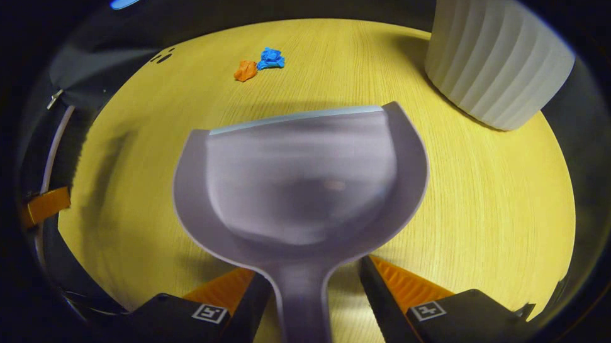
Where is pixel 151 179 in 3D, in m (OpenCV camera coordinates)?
(-0.191, 0.009, 0.195)

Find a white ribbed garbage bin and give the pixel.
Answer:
(493, 51)

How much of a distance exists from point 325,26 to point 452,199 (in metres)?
0.41

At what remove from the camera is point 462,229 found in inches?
5.14

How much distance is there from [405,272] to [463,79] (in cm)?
22.5

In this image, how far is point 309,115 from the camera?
18.0 centimetres

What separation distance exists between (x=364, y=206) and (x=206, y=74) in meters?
0.33

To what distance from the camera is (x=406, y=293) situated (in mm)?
82

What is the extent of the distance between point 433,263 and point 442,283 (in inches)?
0.98

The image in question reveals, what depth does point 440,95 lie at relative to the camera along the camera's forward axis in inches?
7.86

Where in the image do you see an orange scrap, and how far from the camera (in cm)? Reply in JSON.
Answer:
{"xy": [245, 70], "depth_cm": 23.6}

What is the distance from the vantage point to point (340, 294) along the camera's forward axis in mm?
126

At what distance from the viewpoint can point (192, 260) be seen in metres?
0.15

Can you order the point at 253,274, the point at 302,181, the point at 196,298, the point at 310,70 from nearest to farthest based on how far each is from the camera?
the point at 196,298 < the point at 253,274 < the point at 302,181 < the point at 310,70

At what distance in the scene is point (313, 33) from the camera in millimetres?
296

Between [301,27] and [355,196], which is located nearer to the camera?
[355,196]

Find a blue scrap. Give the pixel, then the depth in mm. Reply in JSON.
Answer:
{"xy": [270, 58], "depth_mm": 239}

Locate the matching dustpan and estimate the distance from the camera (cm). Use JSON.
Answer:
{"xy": [297, 177], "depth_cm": 16.6}

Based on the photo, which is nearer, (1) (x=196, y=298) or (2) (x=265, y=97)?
(1) (x=196, y=298)

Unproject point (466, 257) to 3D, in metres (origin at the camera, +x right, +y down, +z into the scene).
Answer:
(0.141, 0.086, 0.119)

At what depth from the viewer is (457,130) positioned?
174mm
